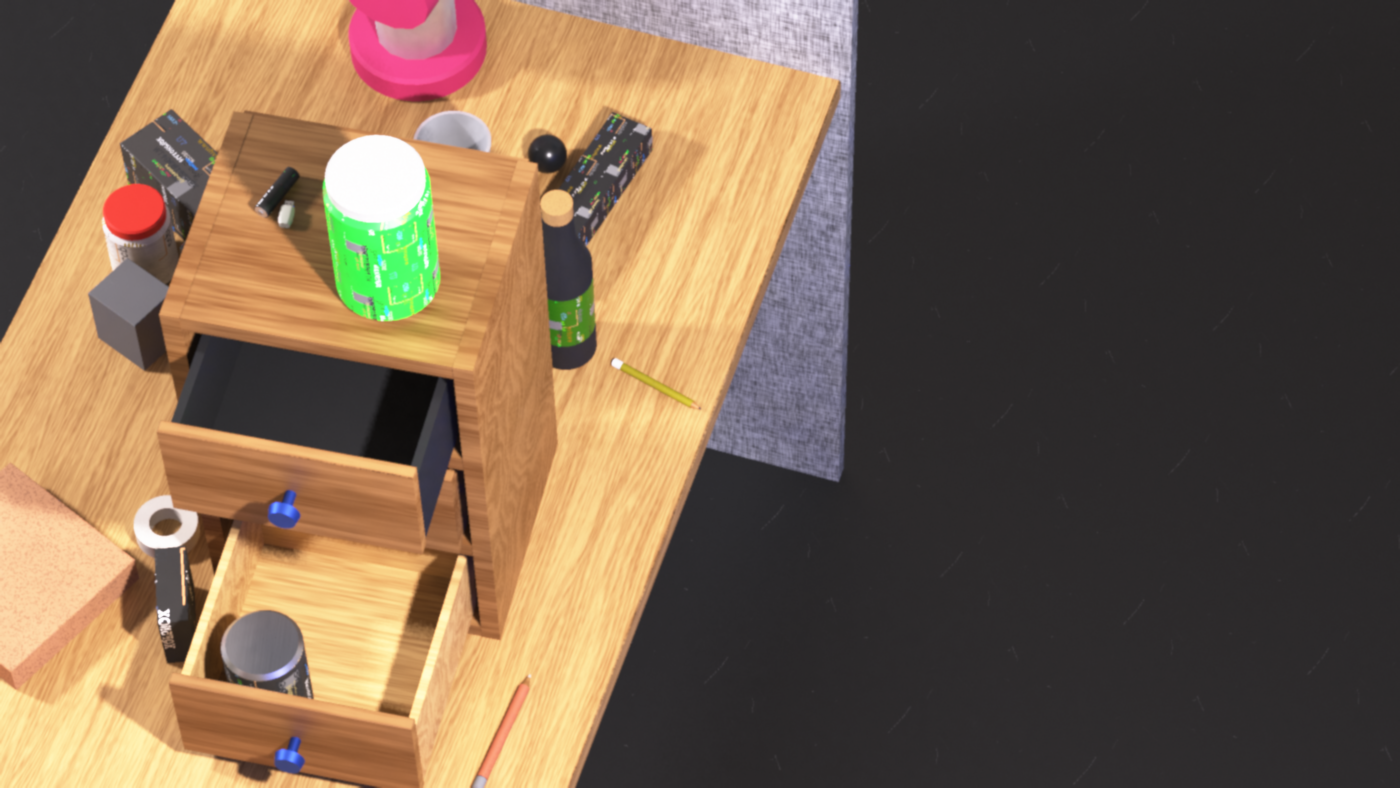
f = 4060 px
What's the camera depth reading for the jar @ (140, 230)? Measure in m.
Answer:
approx. 3.93 m
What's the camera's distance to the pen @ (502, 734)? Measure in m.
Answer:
approx. 3.71 m
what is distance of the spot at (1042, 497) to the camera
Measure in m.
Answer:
approx. 4.75 m
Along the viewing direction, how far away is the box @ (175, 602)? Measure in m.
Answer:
approx. 3.72 m
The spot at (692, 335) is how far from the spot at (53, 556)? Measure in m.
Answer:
approx. 0.66 m
